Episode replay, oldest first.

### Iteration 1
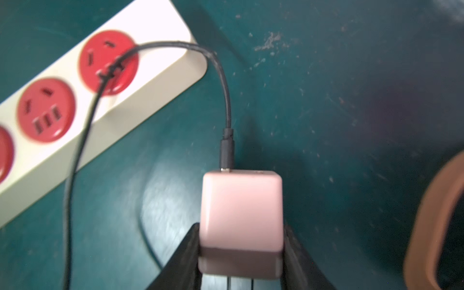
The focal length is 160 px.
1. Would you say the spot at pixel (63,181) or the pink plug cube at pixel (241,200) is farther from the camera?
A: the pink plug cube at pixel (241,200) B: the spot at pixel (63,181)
B

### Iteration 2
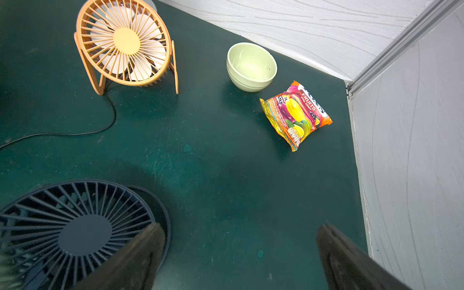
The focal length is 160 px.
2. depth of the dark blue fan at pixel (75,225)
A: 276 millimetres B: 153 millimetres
B
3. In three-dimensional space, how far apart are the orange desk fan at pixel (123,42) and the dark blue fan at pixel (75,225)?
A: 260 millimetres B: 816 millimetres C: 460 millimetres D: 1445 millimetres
A
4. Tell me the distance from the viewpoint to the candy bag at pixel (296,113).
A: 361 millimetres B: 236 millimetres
A
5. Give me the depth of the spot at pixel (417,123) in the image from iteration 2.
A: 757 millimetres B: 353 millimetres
B
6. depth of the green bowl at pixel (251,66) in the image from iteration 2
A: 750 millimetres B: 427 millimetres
B
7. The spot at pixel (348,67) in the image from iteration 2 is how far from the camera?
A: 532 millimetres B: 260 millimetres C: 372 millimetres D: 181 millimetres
A
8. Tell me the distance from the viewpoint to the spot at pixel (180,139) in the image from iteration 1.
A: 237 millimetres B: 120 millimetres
B
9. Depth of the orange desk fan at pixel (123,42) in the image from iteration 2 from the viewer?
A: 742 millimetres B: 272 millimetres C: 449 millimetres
B
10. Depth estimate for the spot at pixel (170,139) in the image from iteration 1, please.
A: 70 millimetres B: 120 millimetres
B
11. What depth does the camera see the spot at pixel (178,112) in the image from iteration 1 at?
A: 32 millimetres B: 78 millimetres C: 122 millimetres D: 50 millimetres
C
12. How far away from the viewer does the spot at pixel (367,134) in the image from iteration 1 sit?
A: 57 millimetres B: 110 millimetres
B
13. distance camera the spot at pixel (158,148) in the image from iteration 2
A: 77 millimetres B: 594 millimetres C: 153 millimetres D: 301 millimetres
D
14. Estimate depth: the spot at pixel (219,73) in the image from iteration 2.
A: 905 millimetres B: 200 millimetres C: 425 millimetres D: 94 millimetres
C
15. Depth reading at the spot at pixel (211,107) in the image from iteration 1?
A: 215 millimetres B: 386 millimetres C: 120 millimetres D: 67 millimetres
C
